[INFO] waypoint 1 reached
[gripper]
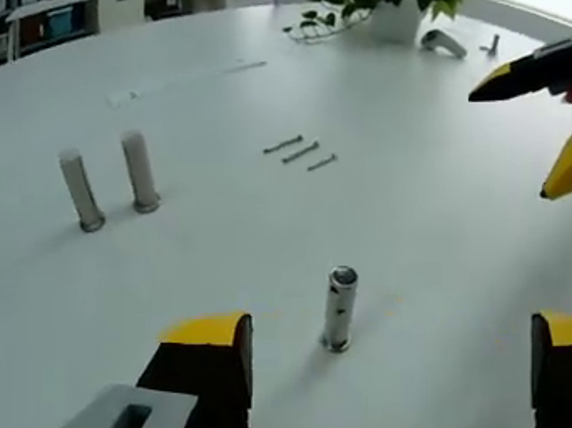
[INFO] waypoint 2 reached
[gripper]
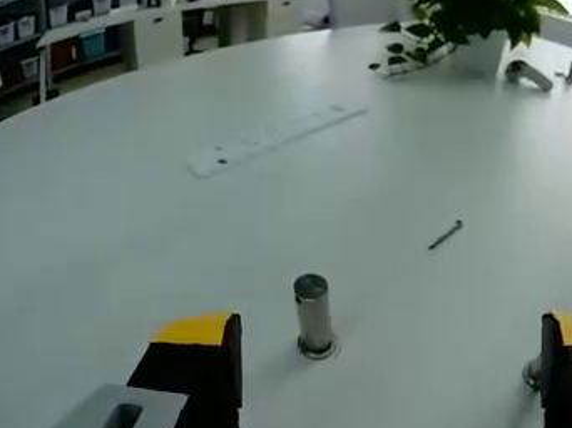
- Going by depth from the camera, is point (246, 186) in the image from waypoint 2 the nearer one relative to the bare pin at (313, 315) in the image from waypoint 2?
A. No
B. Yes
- A.
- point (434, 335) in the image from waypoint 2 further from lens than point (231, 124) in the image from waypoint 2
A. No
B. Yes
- A.
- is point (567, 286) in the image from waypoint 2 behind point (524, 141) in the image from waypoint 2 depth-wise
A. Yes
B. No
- B.
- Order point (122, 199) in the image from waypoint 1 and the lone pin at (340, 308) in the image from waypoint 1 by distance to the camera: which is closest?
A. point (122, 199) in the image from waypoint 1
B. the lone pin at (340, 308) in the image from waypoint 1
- B.
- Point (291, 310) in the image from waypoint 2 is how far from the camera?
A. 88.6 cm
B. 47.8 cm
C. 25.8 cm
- C.
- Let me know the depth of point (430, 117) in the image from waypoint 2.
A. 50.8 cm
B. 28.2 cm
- A.
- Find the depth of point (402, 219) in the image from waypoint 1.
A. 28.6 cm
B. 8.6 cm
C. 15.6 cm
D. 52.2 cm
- A.
